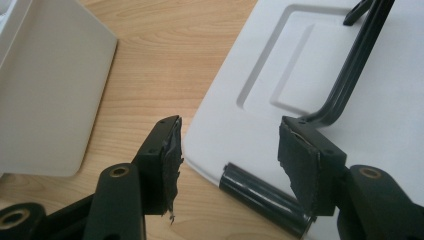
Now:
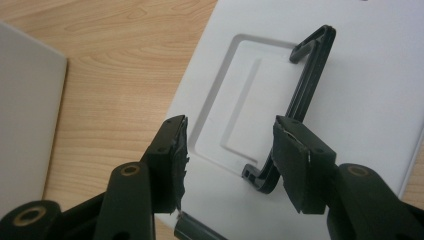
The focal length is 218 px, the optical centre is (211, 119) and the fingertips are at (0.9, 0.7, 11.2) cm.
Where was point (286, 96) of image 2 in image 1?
[340, 56]
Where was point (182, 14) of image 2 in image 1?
out of view
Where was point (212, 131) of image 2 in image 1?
[261, 91]
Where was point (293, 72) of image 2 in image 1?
[348, 34]
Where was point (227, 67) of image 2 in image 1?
[278, 34]
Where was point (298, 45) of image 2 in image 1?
[353, 8]
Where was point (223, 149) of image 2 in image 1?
[273, 106]
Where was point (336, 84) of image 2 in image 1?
[396, 41]
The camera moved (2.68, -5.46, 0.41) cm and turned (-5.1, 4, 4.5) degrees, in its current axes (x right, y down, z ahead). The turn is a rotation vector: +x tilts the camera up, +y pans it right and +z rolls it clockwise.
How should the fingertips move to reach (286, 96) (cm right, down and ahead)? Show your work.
Same point in image 1: (340, 56)
Lens distortion: small
With the camera's turn undone = (340, 56) rotated by (5.1, -4, -4.5) degrees = (318, 28)
Parallax in y = 28 - 96 = -68 px
Pixels from centre = 28 - 119 = -91 px
Depth = (focal length * move down - pixels from centre * move ahead) / parallax = (218 * (-5.46) - (-91) * 0.41) / (-68) = (-1190.28 - (-37.31)) / (-68) = -1152.97 / (-68) = 17.0 cm
Right of the camera = (x - centre x) * depth / focal length = (286 - 211) * 17.0 / 218 = 5.8 cm
Down from the camera = (y - centre y) * depth / focal length = (96 - 119) * 17.0 / 218 = -1.8 cm
Offset = (right, down, depth) - fingertips = (5.8, -1.8, 17.0) - (0.9, 0.7, 11.2) = (4.9, -2.5, 5.8) cm
Is that point where the fingertips would close? no
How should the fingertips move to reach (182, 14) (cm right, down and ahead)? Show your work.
Same point in image 1: out of view, so can't triangulate
Depth ≈ 25.3 cm
Right of the camera = (x - centre x) * depth / focal length = (182 - 211) * 25.3 / 218 = -3.4 cm
Down from the camera = (y - centre y) * depth / focal length = (14 - 119) * 25.3 / 218 = -12.2 cm
Offset = (right, down, depth) - fingertips = (-3.4, -12.2, 25.3) - (0.9, 0.7, 11.2) = (-4.3, -12.9, 14.1) cm
Is that point where the fingertips would close? no
